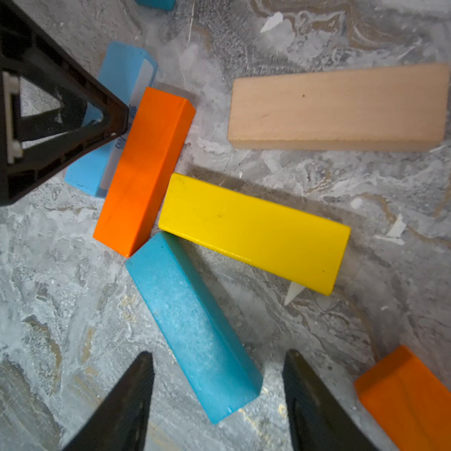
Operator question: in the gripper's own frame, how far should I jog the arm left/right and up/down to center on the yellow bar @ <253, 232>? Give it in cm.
It's 1.5 cm right and 3.0 cm up in the gripper's frame.
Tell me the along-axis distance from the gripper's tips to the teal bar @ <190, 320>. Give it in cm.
Estimated 3.2 cm.
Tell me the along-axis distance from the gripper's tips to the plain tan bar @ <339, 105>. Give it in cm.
Estimated 6.0 cm.
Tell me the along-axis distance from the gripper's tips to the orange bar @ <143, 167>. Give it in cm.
Estimated 7.7 cm.
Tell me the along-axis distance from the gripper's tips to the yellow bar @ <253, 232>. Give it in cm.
Estimated 4.4 cm.
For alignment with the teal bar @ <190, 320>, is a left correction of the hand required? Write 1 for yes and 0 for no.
1
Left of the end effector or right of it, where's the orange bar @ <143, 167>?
Going by the photo, left.
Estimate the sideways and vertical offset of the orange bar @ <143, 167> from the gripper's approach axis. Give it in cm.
The in-plane displacement from the gripper axis to the orange bar @ <143, 167> amounts to 4.5 cm left and 5.0 cm up.
